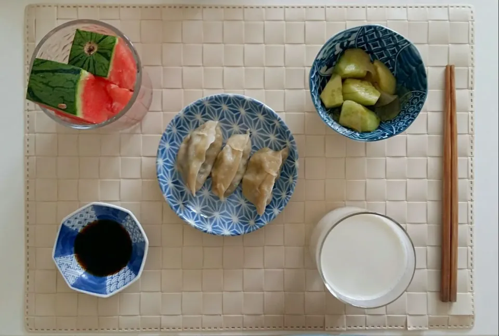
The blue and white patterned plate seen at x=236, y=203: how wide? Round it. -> 13cm
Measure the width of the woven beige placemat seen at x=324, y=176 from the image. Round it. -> 43cm
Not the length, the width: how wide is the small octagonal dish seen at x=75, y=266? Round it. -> 9cm
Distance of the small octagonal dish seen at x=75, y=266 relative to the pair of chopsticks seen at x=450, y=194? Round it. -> 36cm
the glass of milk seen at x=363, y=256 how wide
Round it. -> 8cm
